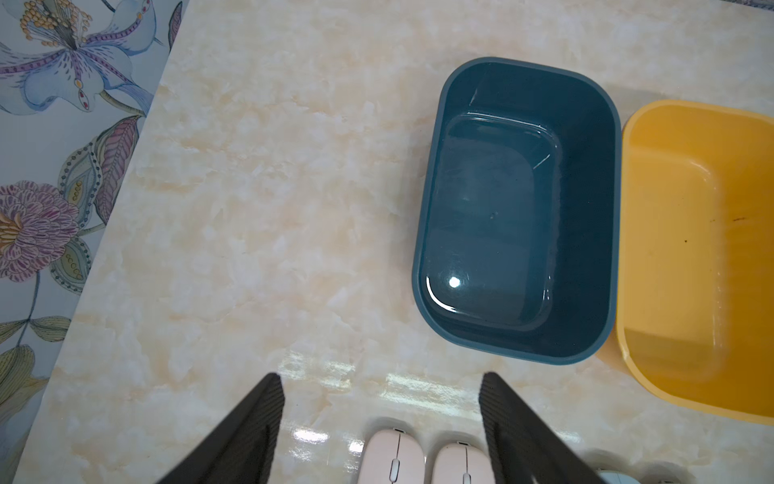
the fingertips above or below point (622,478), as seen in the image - above
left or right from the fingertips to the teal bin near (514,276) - right
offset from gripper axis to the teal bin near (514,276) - 5.3 inches to the right, 2.8 inches down
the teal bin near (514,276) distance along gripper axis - 6.7 inches
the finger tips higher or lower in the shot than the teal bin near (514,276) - lower
